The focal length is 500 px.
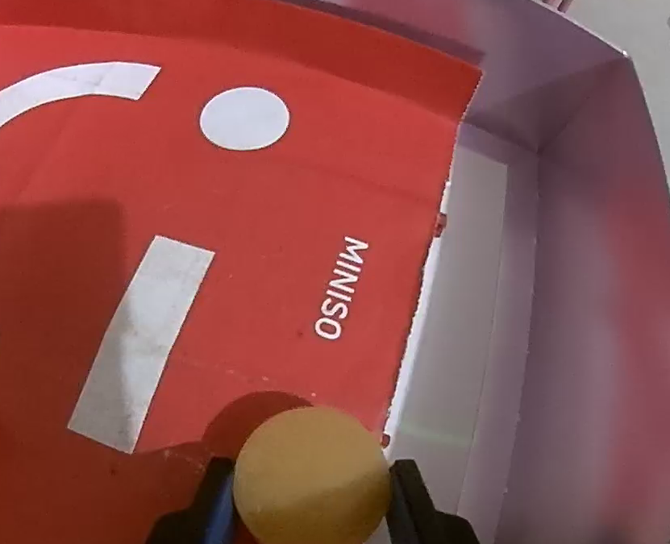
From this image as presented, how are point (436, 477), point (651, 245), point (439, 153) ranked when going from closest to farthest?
point (651, 245) → point (436, 477) → point (439, 153)

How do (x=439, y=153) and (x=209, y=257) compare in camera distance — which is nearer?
(x=209, y=257)

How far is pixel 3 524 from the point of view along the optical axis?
0.098 m

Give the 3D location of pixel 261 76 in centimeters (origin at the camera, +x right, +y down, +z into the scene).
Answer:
(-2.8, -7.7, 18.2)

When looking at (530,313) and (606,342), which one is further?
(530,313)

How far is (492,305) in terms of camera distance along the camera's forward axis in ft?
0.536

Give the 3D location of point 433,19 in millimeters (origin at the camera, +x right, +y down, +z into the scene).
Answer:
(36, -94, 163)

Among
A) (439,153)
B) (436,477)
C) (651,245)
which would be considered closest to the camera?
(651,245)

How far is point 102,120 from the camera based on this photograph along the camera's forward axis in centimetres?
16.5

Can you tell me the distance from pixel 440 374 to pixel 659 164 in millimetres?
93

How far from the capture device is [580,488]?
102mm

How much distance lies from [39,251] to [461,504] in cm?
15.2

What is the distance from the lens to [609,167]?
0.464 ft

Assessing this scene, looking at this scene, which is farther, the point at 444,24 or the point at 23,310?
the point at 444,24

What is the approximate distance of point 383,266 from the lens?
0.155m

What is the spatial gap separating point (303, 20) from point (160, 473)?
0.528 feet

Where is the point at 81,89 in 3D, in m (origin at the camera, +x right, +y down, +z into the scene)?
(-0.098, -0.076, 0.169)

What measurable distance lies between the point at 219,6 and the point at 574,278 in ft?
0.527

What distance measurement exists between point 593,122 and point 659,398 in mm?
109

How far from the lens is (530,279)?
0.559 feet

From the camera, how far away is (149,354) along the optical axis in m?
0.130

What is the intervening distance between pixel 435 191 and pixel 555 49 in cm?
7.3

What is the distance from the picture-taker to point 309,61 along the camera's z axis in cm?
18.3
